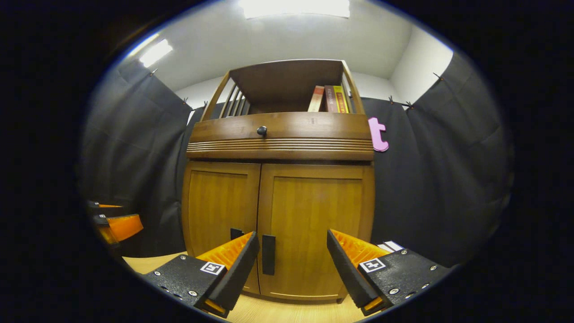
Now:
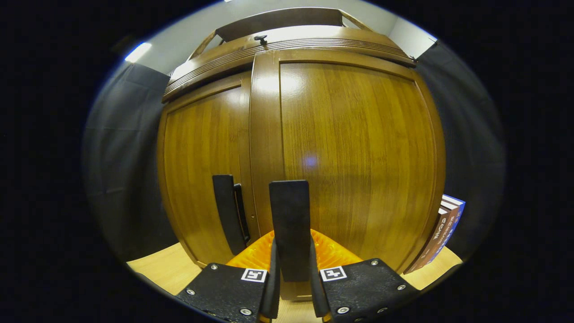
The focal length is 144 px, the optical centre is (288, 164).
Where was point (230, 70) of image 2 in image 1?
[240, 159]
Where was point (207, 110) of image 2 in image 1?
[225, 184]
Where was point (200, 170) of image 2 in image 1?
[218, 219]
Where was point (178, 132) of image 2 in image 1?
[202, 190]
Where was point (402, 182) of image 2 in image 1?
hidden
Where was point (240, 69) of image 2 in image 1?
[247, 160]
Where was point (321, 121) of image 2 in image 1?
[289, 209]
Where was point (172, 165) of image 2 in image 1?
[195, 210]
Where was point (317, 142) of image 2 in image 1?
[285, 220]
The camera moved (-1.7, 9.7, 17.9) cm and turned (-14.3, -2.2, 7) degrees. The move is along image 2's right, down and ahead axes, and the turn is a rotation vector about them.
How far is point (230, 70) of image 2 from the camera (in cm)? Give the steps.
Match in image 1: (240, 159)
Lens distortion: too large to triangulate
Estimated depth ≈ 19.5 cm
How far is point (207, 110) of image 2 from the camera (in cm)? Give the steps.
Match in image 1: (225, 184)
Lens distortion: too large to triangulate
Estimated depth ≈ 20.9 cm
